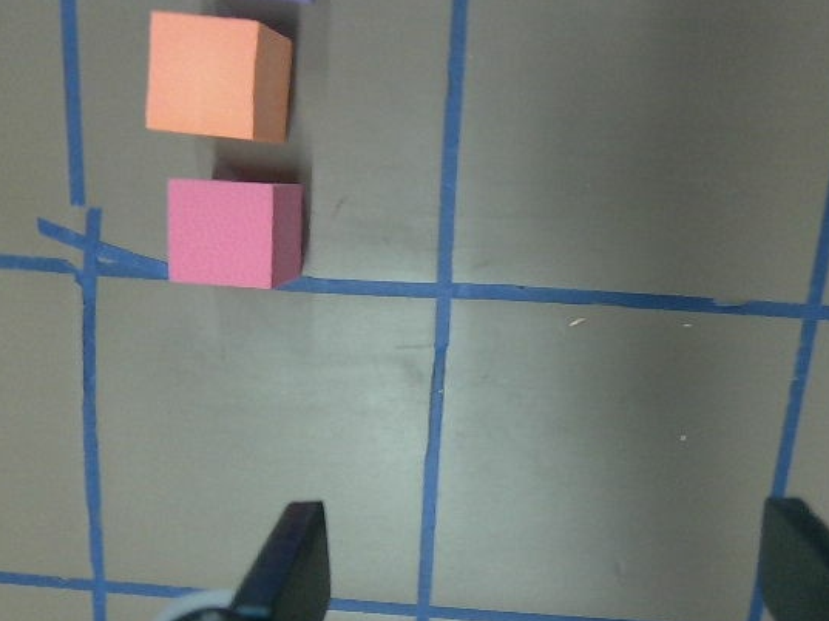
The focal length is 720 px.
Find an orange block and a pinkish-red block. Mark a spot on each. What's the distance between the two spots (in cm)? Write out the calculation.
Orange block: pixel (219, 70), depth ≈ 38.4 cm
Pinkish-red block: pixel (236, 235), depth ≈ 40.7 cm
Gap in the image plane ≈ 8.5 cm
Depth gap = 40.7 - 38.4 = 2.3 cm
Total distance = √(gap in the image plane² + depth gap²) = √(8.5² + 2.3²) = 8.8 cm
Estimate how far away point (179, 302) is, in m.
0.476
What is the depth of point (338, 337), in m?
0.480
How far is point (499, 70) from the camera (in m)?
0.438
